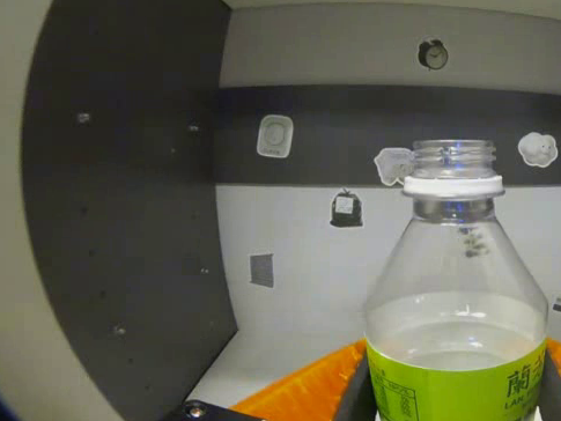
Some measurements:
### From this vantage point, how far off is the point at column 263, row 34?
About 374 millimeters.

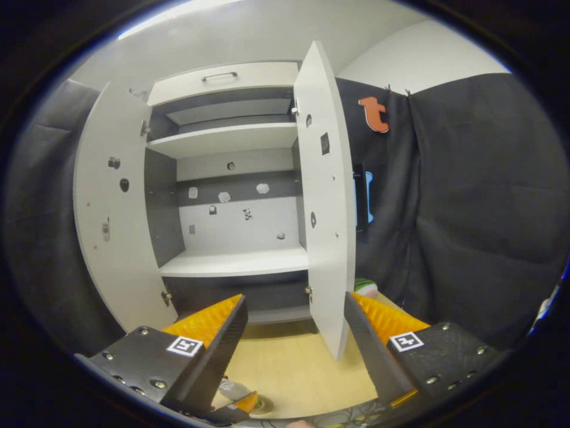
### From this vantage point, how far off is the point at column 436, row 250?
About 837 millimeters.

